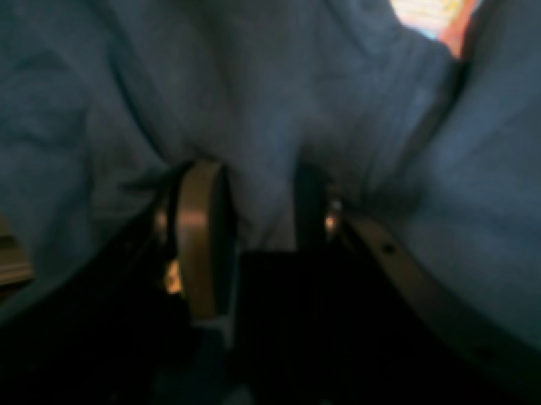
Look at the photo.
**If I'm looking through this camera, how far away is point [195, 242]? In cm, please. No need to be exact.**
9 cm

**If I'm looking through this camera, how far away is point [253, 151]? In cm, please. No need to be exact.**
11 cm

**If I'm looking through this camera, how far away is point [449, 68]? In cm, please. No need to be exact.**
11 cm

**If I'm looking through this camera, how far away is point [473, 161]? In cm, please. No need to be exact.**
11 cm

